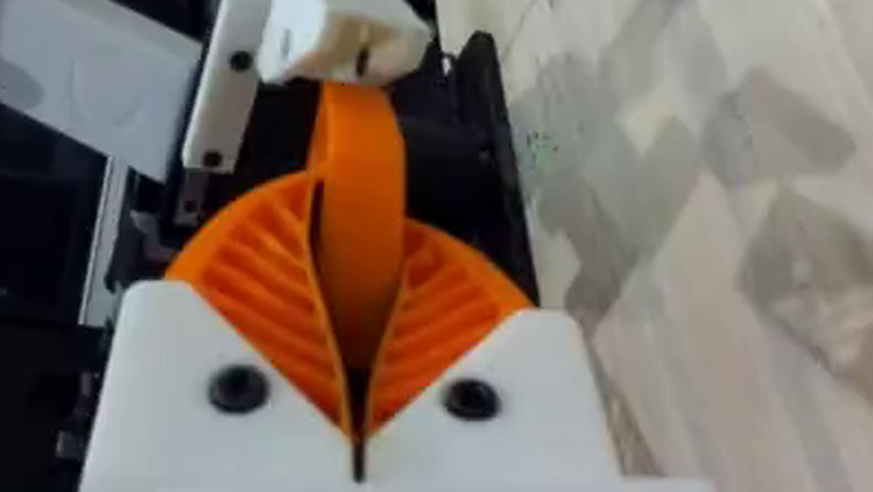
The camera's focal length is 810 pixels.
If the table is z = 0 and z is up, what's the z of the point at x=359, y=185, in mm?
170 mm.
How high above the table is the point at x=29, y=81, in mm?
254 mm.
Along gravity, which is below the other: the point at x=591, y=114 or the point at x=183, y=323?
The point at x=591, y=114.
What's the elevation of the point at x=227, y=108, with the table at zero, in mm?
180 mm.
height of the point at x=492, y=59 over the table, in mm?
0 mm.
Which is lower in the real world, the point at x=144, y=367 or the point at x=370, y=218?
The point at x=370, y=218.
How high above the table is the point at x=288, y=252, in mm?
185 mm.
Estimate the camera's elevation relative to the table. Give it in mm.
216 mm.
